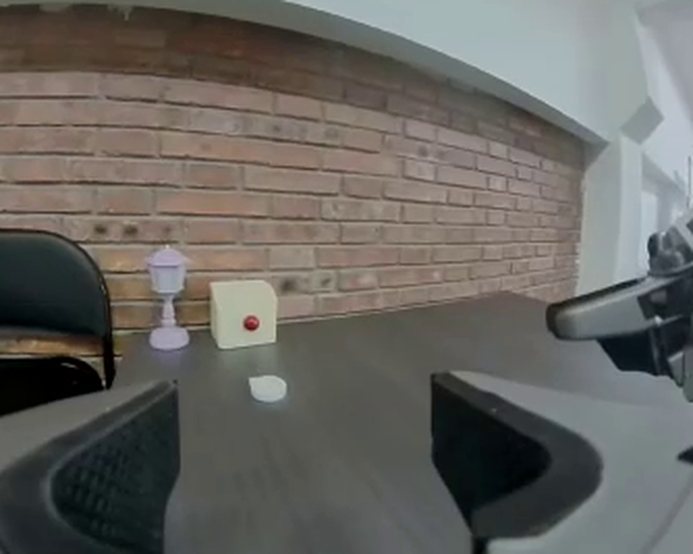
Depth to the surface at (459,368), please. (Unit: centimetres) about 56.3 cm
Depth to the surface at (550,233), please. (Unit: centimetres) about 126.3 cm
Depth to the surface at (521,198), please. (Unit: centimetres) about 111.1 cm
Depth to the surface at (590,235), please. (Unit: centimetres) about 140.0 cm
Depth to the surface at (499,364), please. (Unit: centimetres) about 57.9 cm
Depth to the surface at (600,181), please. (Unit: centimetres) about 131.6 cm
